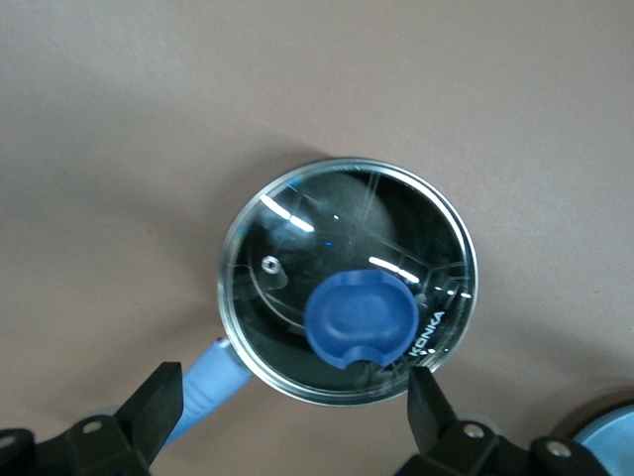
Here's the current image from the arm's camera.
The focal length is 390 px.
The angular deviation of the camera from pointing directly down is 12°.
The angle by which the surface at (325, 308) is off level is 4°.
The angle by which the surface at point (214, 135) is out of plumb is 90°.
